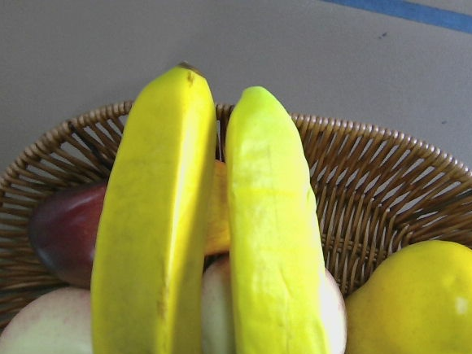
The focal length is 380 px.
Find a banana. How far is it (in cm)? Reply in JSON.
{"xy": [146, 280], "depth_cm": 13.4}
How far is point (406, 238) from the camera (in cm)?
22.9
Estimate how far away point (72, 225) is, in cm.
17.8
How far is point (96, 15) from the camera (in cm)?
22.9
